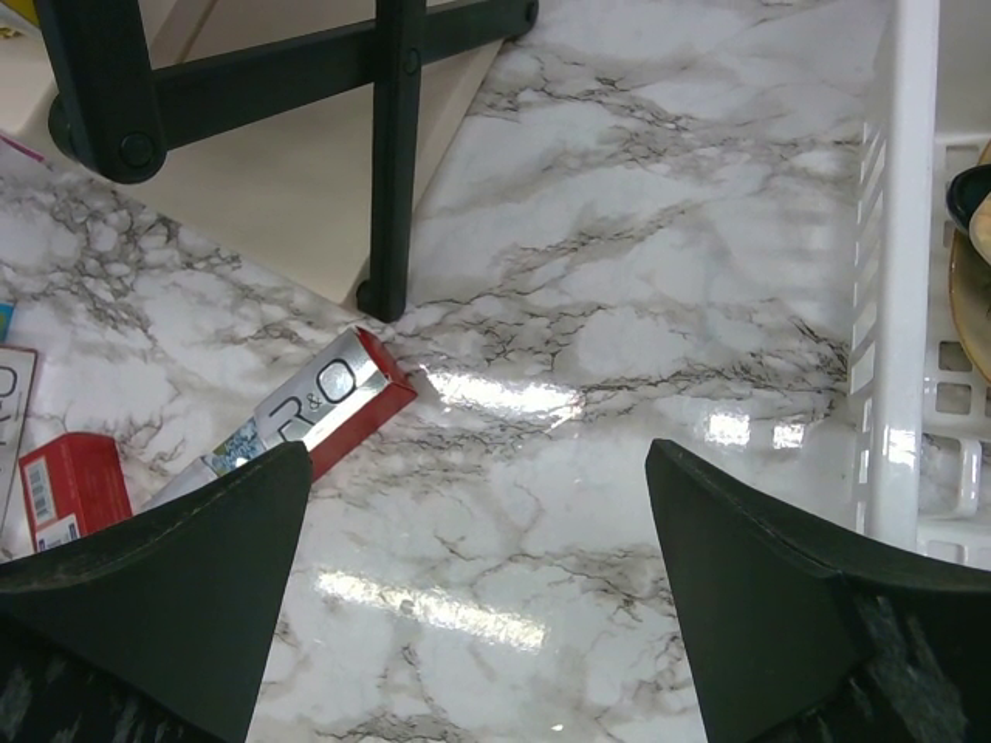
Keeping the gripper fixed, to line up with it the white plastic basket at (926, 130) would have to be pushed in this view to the left.
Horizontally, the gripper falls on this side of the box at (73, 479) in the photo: right
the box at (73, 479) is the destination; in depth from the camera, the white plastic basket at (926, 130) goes farther
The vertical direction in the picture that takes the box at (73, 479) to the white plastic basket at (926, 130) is up.
